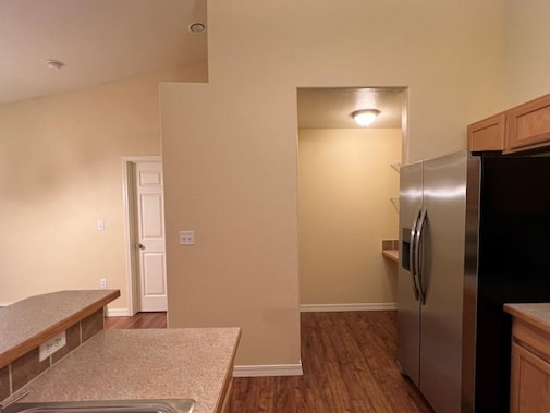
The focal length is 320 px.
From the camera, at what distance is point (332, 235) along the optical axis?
4.09 m

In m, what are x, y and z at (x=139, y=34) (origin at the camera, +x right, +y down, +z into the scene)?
(-1.31, -1.67, 3.19)

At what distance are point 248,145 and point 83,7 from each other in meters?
1.76

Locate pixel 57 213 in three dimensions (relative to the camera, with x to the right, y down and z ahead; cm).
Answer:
(-280, 9, 419)

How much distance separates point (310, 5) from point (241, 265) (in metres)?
2.16

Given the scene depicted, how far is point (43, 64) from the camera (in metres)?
3.44

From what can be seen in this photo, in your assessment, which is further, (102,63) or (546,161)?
(102,63)

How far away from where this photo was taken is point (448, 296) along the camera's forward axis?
1822 mm

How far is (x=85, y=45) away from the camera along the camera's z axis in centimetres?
323

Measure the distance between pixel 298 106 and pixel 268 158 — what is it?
0.91 metres

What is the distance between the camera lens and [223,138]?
2.56m

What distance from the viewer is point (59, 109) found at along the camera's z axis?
4.13 metres

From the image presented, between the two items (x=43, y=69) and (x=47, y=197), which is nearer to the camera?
(x=43, y=69)

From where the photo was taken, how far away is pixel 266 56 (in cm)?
256

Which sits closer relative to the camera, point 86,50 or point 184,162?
point 184,162

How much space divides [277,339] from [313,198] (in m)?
1.98

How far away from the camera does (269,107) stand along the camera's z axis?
101 inches

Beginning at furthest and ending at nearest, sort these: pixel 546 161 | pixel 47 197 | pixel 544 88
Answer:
pixel 47 197
pixel 544 88
pixel 546 161

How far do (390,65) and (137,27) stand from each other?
2.34 meters

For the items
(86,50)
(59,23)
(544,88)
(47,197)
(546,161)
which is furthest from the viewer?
(47,197)

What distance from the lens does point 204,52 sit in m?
3.78

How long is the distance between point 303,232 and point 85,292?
2867 millimetres

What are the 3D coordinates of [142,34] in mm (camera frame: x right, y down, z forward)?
(-1290, -1677, 3193)
